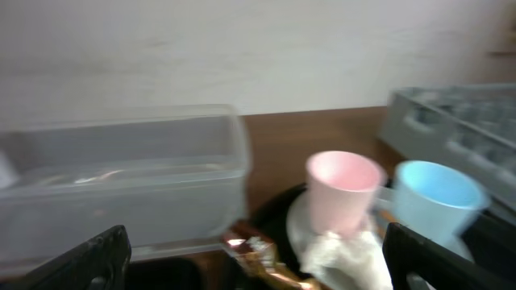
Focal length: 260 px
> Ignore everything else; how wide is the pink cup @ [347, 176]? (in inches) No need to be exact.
around 3 in
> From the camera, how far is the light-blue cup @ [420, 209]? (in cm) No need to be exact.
around 26 cm
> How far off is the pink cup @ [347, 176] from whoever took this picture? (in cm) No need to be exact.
around 32 cm
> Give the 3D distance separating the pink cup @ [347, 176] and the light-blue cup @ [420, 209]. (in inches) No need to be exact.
around 3 in
